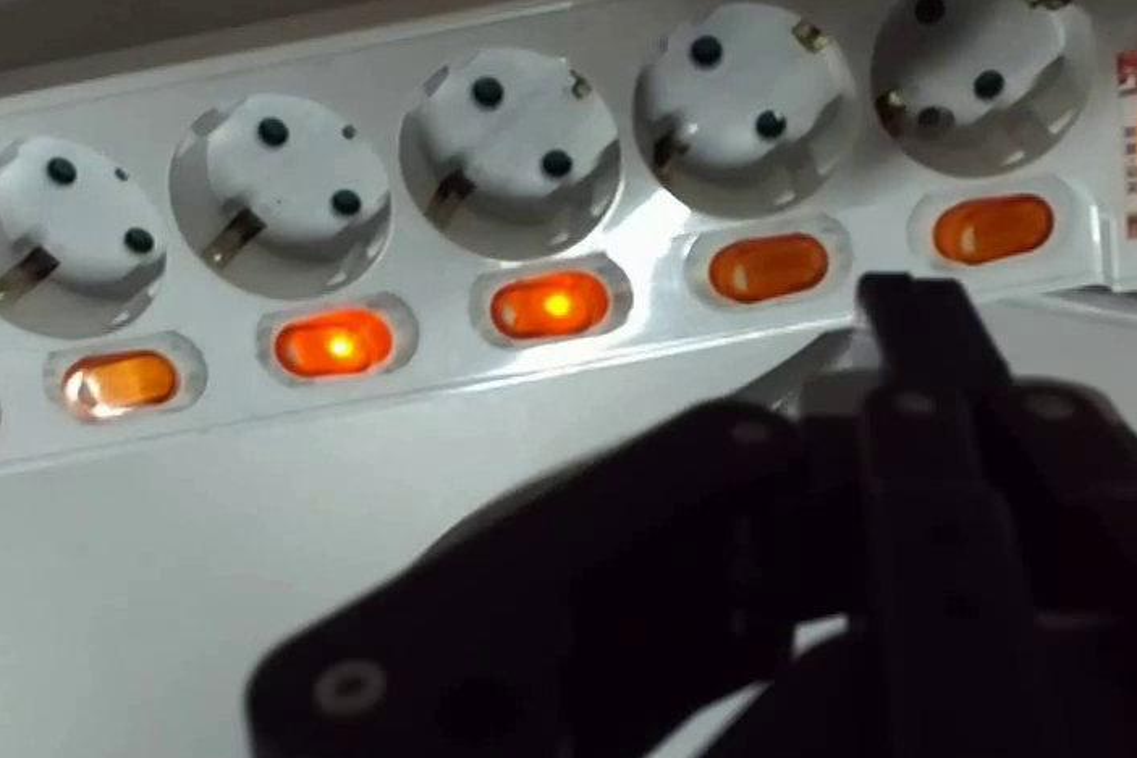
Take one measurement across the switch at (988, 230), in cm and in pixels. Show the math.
Real span ≈ 2.3 cm
Edges: (932, 238), (1054, 221)
Apparent span = √((1054 − 932)² + (238 − 221)²) = 123 px
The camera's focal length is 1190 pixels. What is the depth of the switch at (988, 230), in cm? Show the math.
Depth = focal length × real span / apparent span = 1190 × 2.3 / 123 = 22.3 cm
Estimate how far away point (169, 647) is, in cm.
29.8
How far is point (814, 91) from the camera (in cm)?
22.1
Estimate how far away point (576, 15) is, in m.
0.201
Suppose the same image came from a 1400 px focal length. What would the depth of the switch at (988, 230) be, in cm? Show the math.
Depth = focal length × real span / apparent span = 1400 × 2.3 / 123 = 26.2 cm
